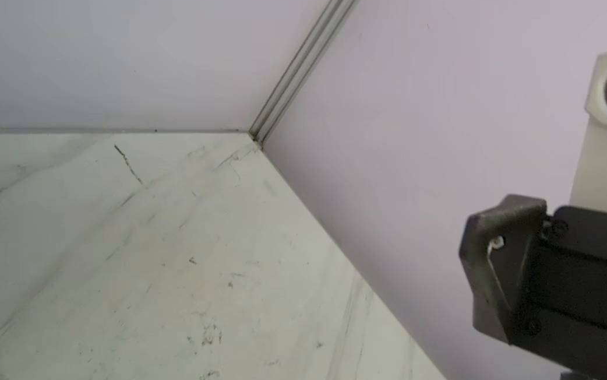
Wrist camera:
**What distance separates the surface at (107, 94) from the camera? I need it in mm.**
617 mm

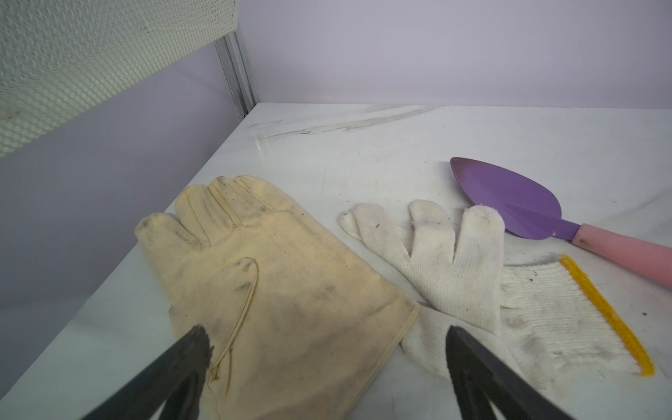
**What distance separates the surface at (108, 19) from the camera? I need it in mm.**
111 mm

